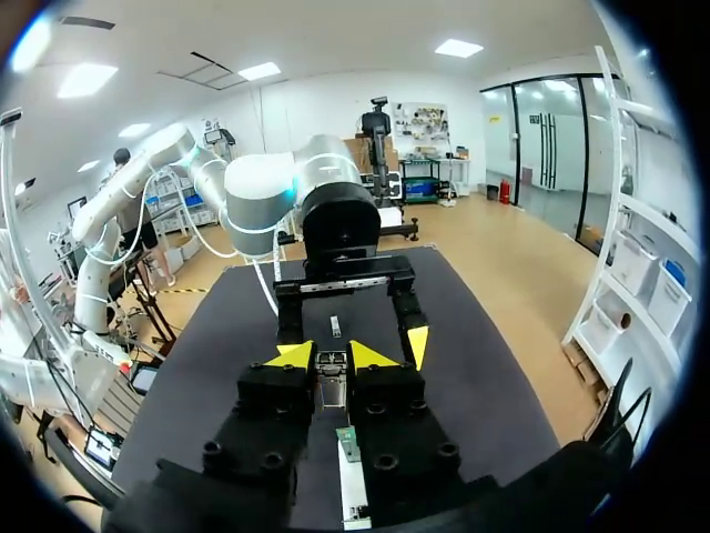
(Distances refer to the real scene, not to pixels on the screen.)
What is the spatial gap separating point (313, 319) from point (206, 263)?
2.766 metres

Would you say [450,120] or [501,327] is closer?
[501,327]

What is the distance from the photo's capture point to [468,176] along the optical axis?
391.9 centimetres

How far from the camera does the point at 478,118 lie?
334.1 cm

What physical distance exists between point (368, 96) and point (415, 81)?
0.931m

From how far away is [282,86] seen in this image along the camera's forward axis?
3137 millimetres

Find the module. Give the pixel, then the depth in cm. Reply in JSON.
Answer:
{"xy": [331, 391], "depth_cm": 10.5}

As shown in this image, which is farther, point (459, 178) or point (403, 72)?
point (459, 178)

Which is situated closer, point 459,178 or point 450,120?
point 450,120

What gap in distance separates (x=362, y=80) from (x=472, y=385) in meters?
4.329

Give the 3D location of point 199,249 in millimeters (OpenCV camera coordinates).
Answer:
(-2179, -157, 3144)

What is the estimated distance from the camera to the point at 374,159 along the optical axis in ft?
7.030

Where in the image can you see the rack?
[353,501]

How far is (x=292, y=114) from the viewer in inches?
134.14

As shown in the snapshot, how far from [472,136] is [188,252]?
529.5cm

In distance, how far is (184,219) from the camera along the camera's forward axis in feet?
12.189

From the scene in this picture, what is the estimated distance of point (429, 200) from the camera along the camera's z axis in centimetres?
370.2

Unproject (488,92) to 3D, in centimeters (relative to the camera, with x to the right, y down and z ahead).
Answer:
(280.2, -316.0, 291.1)

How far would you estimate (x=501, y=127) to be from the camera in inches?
118.42
